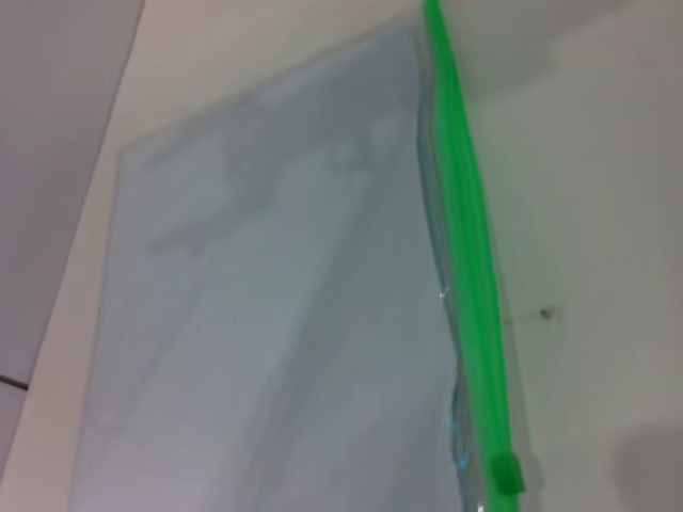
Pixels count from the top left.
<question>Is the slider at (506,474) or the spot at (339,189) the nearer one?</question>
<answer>the slider at (506,474)</answer>
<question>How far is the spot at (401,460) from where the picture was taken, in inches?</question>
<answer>9.9 inches</answer>
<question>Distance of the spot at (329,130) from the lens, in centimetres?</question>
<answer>35.5 centimetres</answer>
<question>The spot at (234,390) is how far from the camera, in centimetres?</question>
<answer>30.7 centimetres</answer>
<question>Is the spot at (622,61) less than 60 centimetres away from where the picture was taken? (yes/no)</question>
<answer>yes</answer>
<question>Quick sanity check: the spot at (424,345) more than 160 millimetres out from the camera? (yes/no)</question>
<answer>yes</answer>
